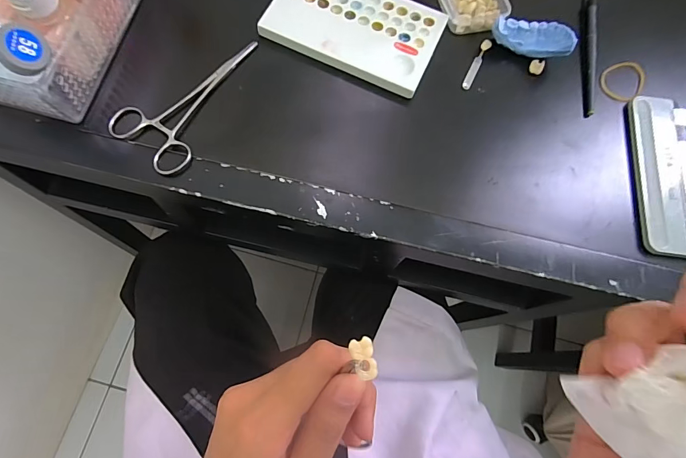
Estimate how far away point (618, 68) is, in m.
0.35
